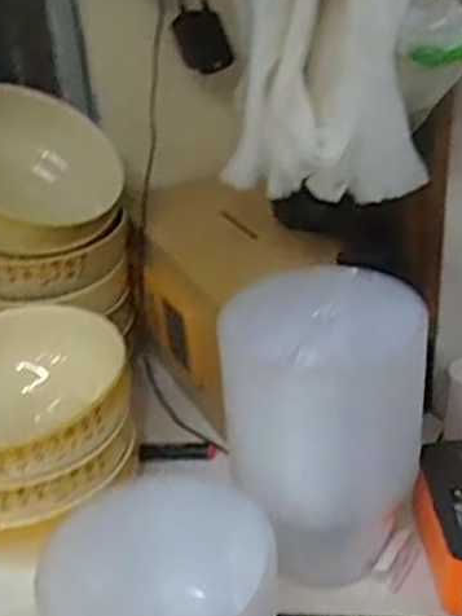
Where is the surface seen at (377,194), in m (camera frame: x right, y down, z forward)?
(0.124, -0.096, 0.662)

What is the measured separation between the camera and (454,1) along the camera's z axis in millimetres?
606

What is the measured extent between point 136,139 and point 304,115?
1.176ft

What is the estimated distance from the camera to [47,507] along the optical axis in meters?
0.713

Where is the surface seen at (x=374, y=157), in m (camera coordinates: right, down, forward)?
(0.119, -0.124, 0.647)

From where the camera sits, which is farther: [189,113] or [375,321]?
[189,113]

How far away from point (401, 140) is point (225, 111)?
41.5 cm

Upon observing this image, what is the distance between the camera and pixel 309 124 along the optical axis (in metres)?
0.656

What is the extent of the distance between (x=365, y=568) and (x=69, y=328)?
363 mm

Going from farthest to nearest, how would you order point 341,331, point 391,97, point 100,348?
point 100,348, point 341,331, point 391,97

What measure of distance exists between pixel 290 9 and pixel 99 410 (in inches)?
14.58

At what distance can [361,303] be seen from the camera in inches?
26.95

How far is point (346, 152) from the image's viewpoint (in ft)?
2.121

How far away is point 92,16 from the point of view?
0.929 m

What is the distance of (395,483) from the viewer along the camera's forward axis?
2.309ft

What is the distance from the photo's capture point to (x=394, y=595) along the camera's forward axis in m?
0.709

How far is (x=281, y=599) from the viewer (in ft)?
2.298

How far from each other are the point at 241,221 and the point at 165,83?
0.190 metres

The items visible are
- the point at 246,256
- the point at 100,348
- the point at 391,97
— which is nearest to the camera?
the point at 391,97

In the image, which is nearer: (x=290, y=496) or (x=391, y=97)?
(x=391, y=97)

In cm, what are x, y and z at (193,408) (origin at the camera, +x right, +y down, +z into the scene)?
(-4.5, 12.2, 98.3)

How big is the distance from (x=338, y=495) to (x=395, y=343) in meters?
0.148

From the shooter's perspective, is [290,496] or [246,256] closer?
[290,496]
